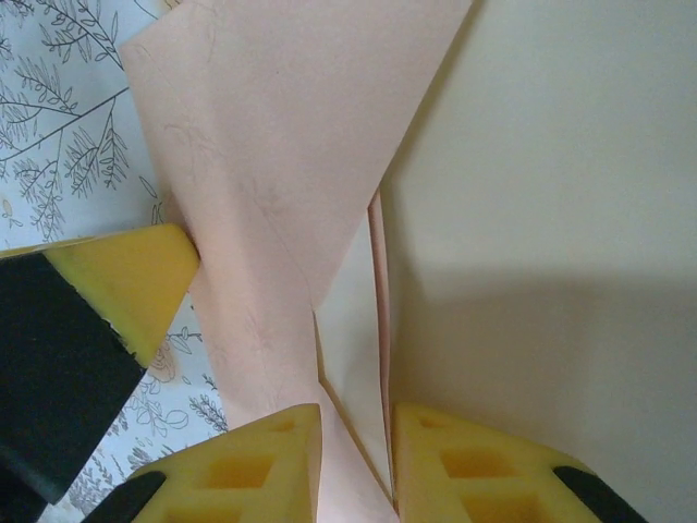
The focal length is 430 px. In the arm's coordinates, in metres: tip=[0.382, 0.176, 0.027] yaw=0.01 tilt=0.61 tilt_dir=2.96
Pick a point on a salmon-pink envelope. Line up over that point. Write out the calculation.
Salmon-pink envelope: at (277, 106)
Spot straight below the gripper: (383, 396)
Gap right in the picture: about -0.025 m
Gap up in the picture: about 0.066 m
Picture right, in the arm's axes = (cos(yaw), sin(yaw)) = (cos(0.01), sin(0.01)) = (1.000, 0.010)
Picture up, in the arm's axes = (-sin(yaw), cos(yaw)) = (-0.010, 1.000)
Move = gap right * picture right + gap up * picture up = -0.025 * (1.000, 0.010) + 0.066 * (-0.010, 1.000) = (-0.026, 0.066) m
Target = tip + move = (0.382, 0.176) + (-0.026, 0.066) = (0.356, 0.242) m
Distance to move = sqrt((-0.026)^2 + 0.066^2) = 0.071 m
Lined up to begin with (within 0.02 m)? 0.071 >= 0.02, so no
